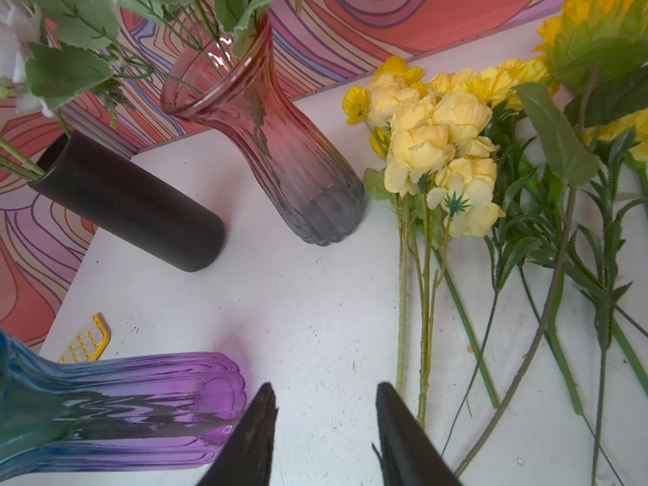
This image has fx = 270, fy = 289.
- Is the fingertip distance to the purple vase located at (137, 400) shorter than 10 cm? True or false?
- false
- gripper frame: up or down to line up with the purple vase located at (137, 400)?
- down
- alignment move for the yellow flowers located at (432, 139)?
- 9.2 cm to the right; 5.7 cm up
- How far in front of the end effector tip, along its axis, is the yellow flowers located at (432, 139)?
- 18.6 cm
